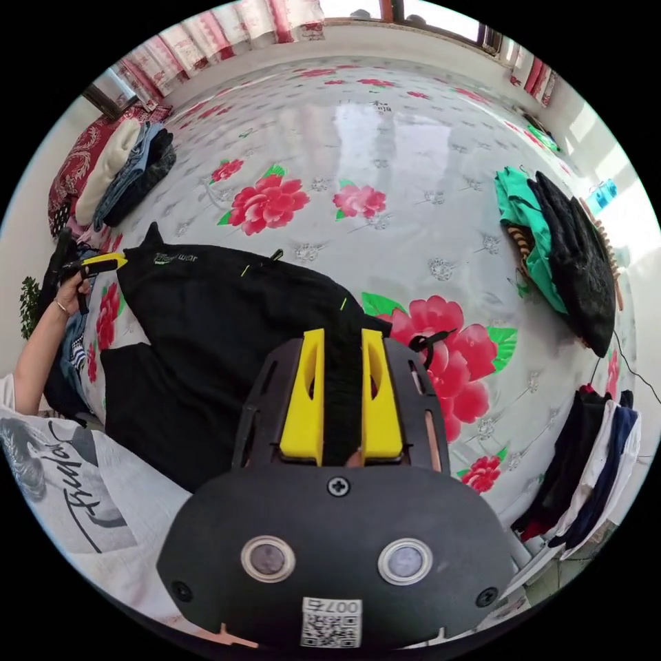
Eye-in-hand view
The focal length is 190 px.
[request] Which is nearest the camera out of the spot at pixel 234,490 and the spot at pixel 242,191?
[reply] spot at pixel 234,490
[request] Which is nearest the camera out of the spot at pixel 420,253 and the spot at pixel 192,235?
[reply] spot at pixel 420,253
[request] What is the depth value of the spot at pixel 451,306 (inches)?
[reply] 8.3
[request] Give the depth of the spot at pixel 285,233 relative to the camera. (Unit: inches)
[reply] 9.5
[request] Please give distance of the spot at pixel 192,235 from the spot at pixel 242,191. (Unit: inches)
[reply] 4.6
